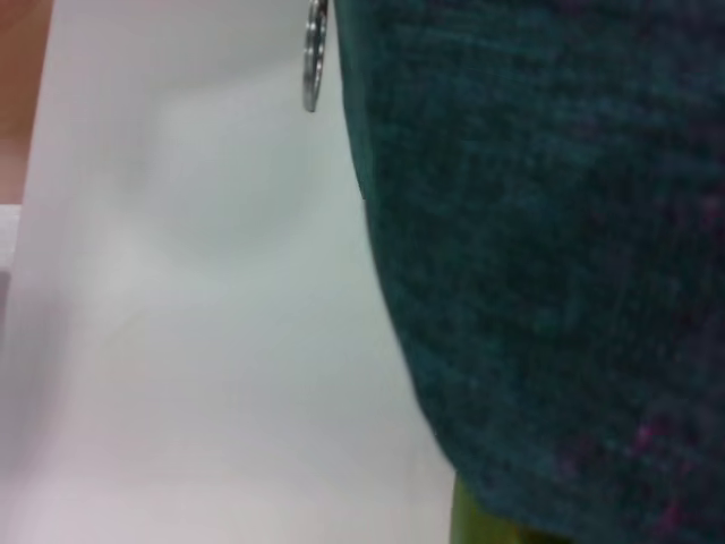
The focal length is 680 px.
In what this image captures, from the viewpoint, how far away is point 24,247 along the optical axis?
0.236 metres

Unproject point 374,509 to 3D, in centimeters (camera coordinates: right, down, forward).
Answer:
(0.1, 7.3, 21.4)

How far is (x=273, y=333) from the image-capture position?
0.226 meters

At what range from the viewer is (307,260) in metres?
0.231

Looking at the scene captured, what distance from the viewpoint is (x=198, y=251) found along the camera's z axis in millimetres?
233

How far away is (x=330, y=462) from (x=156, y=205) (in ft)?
0.345

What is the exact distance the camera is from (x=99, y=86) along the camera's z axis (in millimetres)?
247

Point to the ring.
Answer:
[315,58]

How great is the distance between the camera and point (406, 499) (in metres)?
0.214

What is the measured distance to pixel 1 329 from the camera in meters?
0.231

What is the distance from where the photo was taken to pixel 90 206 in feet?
0.781

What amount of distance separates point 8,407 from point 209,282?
7.6 centimetres

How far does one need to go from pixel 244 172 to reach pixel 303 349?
0.213 feet

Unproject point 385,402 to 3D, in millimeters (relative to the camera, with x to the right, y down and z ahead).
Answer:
(5, 41, 220)

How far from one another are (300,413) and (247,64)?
12.4 cm
